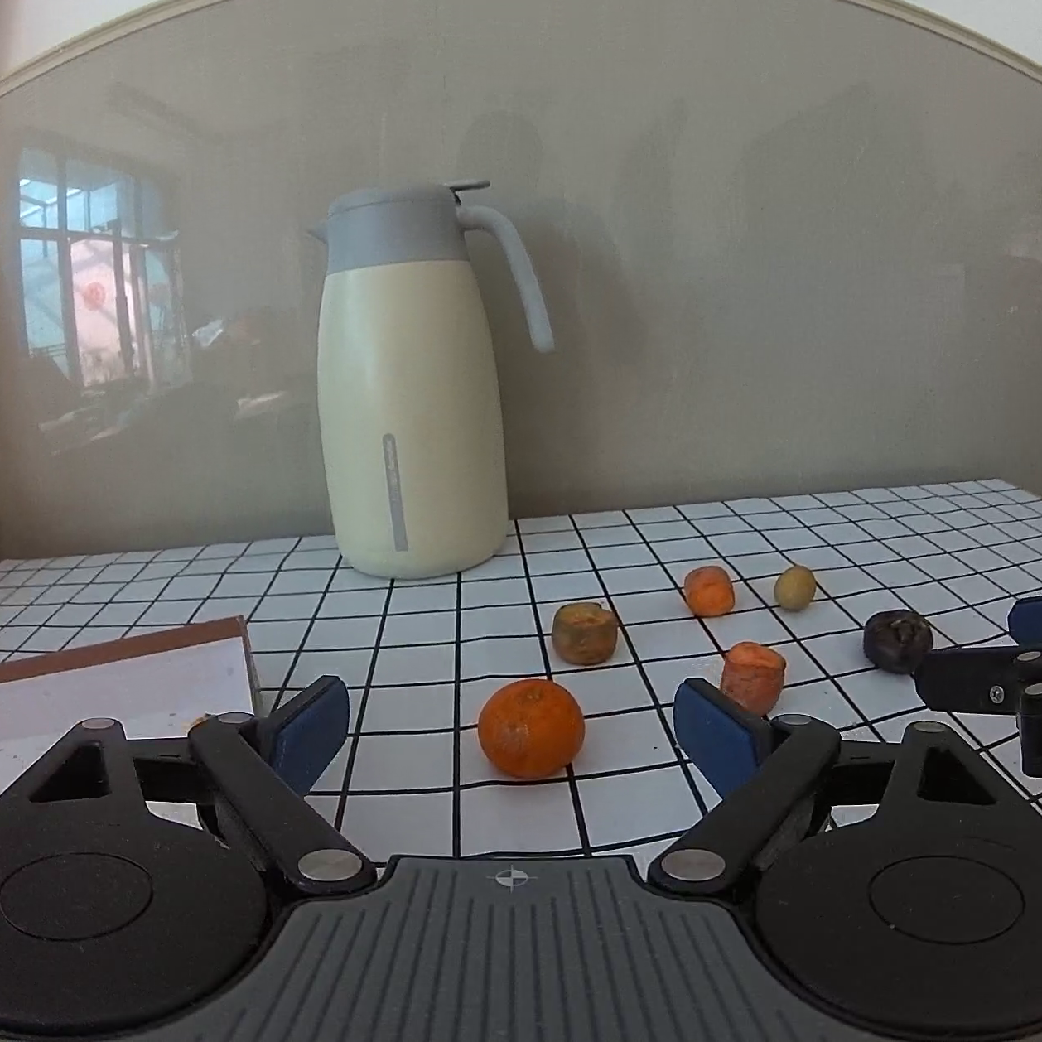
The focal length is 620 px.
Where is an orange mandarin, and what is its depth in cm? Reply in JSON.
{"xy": [532, 728], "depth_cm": 23.0}
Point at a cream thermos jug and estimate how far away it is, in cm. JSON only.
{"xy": [410, 429], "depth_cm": 39.4}
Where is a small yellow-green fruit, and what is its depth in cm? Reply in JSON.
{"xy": [795, 587], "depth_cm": 34.3}
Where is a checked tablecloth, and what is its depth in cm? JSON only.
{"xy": [886, 528], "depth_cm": 45.8}
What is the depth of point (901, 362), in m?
0.536
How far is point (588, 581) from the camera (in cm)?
41.3
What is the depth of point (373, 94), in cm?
43.3
